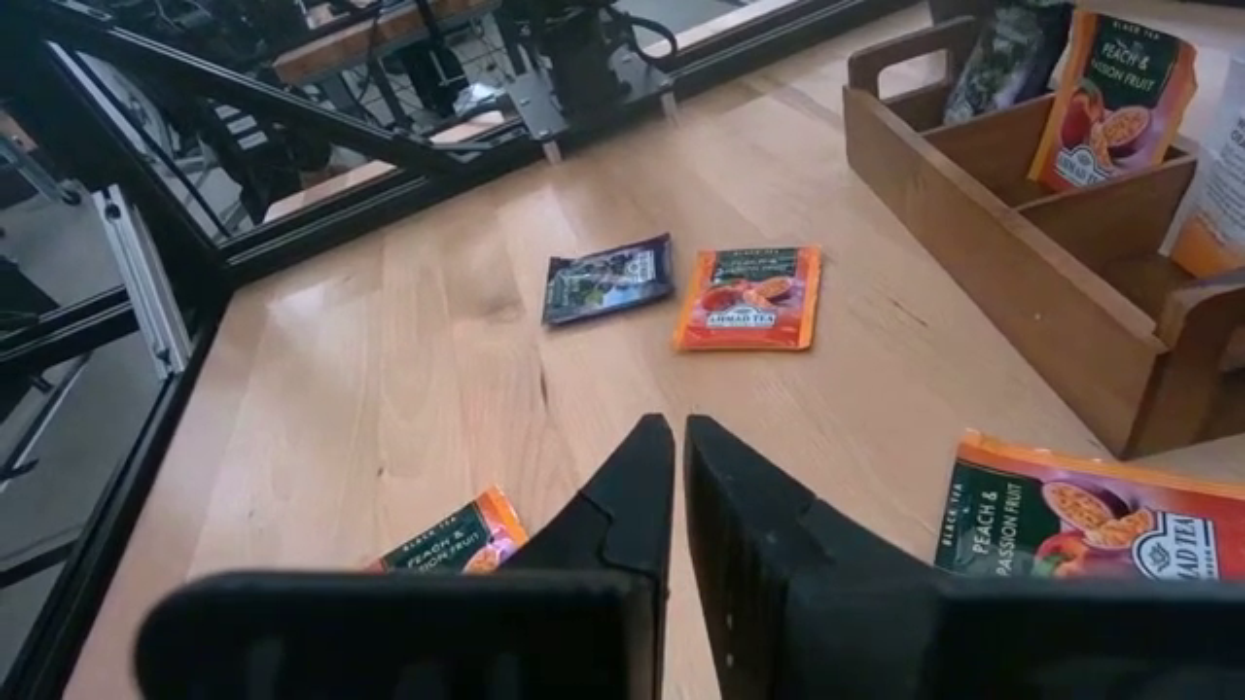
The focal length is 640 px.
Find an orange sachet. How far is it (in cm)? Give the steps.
Location: (749, 304)
Endpoints: (687, 298), (816, 298)
Apparent span = 816 - 687 = 129 px
Real span ≈ 6.4 cm
Depth = focal length · real span / apparent span = 640 · 6.4 / 129 = 31.8 cm
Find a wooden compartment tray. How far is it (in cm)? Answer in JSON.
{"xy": [1121, 327], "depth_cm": 18.4}
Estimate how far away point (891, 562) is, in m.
0.06
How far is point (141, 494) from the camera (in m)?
0.35
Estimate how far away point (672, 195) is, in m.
0.43
